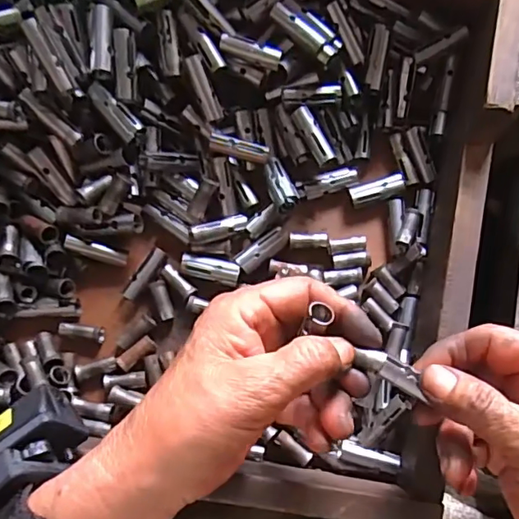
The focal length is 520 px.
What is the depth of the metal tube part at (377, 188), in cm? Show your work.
Edge pixels: (349, 198), (406, 181)
Real span: about 3.9 cm
Apparent span = sqrt((406 - 349)^2 + (198 - 181)^2) = 59 px
Depth = focal length * real span / apparent span = 520 * 3.9 / 59 = 34.4 cm
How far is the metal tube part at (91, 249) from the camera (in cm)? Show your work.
Edge pixels: (63, 242), (127, 261)
Real span: about 4.1 cm
Apparent span = sqrt((127 - 63)^2 + (261 - 242)^2) = 67 px
Depth = focal length * real span / apparent span = 520 * 4.1 / 67 = 31.8 cm
